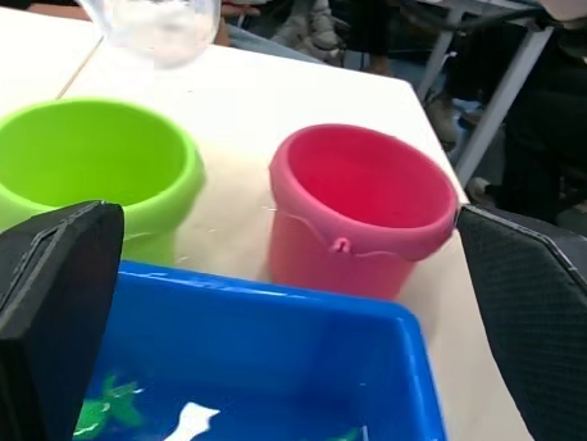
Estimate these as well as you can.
The camera sees the spot at [80, 82] at a depth of 50.1 cm.
In the real scene, the spot at [551, 398] and the spot at [1, 235] are separated by 8.1 cm, point to point.
Looking through the camera, the spot at [183, 421] is about 23.6 cm away.
The spot at [1, 235] has a depth from the camera of 7.1 cm.
The distance between the lens and the spot at [314, 413] is 24.9 cm.
The z-distance from the camera to the spot at [381, 255] is 25.2 cm.
Of the spot at [551, 398] and the spot at [214, 440], the one farther from the camera is the spot at [214, 440].
